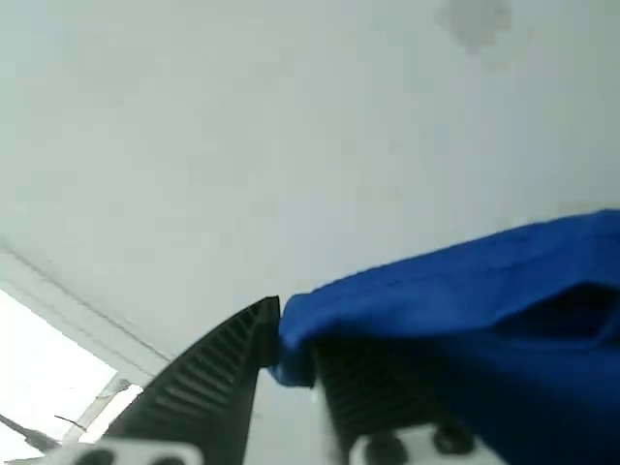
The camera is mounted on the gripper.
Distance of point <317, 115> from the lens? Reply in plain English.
Roughly 50.3 cm.

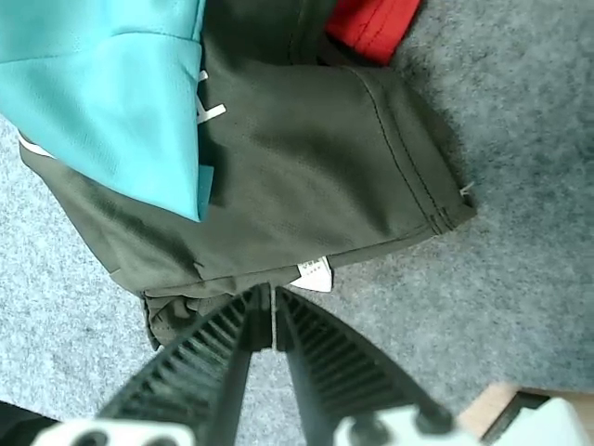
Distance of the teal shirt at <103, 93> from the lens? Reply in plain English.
Roughly 17.5 cm.

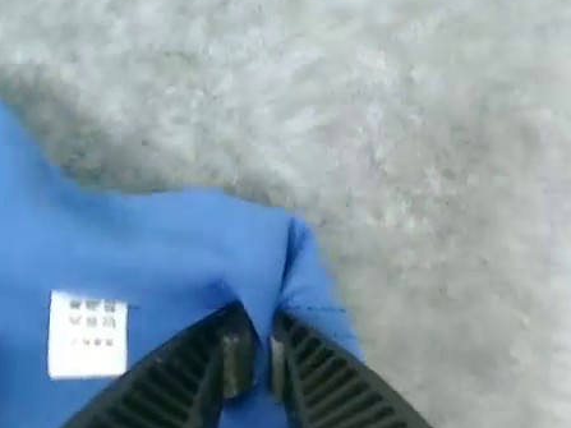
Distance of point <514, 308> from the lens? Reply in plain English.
Roughly 18.8 cm.

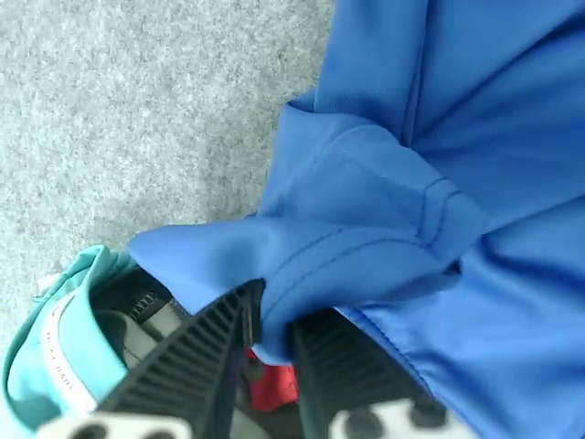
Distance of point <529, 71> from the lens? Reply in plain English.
Roughly 15.5 cm.

